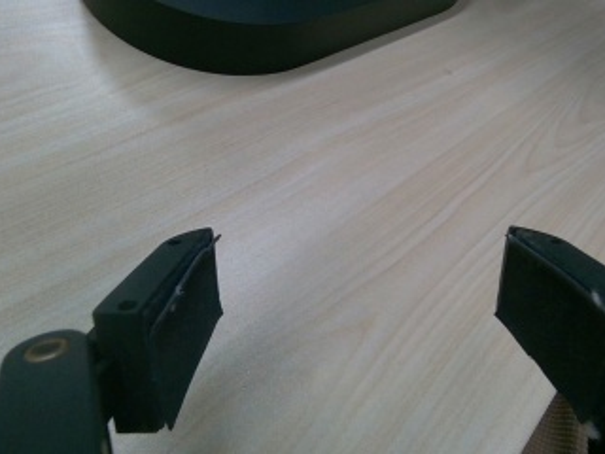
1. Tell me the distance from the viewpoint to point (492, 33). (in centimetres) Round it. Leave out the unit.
30
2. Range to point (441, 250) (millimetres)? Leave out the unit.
182
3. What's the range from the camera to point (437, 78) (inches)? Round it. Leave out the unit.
10
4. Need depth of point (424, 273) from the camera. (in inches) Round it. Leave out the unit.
7
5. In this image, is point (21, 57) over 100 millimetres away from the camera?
yes
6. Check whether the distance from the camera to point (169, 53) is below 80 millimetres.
no
